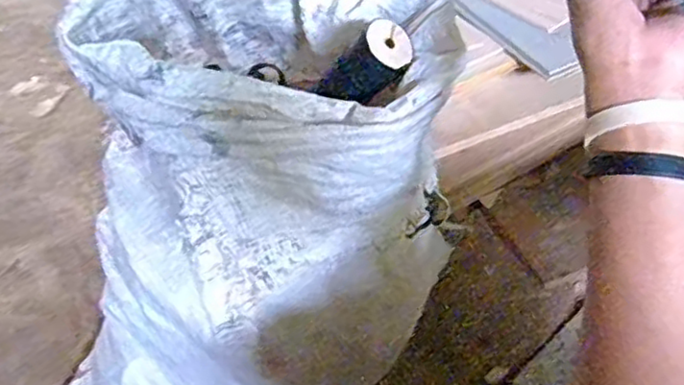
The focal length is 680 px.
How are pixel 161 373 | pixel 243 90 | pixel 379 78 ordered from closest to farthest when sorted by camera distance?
pixel 243 90 → pixel 379 78 → pixel 161 373

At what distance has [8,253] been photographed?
0.953 meters

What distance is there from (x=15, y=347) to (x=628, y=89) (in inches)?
30.86

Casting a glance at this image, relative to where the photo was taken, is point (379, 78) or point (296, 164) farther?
point (379, 78)

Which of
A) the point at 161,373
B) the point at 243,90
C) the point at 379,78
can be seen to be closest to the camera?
the point at 243,90

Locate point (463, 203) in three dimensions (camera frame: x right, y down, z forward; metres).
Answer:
(0.194, 0.015, 1.054)

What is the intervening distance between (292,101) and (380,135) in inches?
3.05

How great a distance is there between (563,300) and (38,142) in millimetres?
824

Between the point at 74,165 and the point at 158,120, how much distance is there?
24.19 inches

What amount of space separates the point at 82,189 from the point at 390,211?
1.990ft

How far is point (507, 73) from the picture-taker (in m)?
1.090

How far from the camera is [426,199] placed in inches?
25.49

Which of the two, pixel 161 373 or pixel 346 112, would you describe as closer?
pixel 346 112

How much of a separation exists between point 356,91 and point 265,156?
130 mm

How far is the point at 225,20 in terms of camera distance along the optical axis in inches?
31.33

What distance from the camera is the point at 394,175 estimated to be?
583mm

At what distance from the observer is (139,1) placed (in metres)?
0.688

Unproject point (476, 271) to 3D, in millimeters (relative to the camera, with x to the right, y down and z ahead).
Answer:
(200, 114, 987)

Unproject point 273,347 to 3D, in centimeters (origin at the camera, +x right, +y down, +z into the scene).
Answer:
(-6.0, 14.3, 66.0)

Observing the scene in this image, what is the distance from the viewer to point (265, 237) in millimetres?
582

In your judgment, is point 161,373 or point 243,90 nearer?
point 243,90

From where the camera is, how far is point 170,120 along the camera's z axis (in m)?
0.529

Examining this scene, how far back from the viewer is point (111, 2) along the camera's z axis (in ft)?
2.089
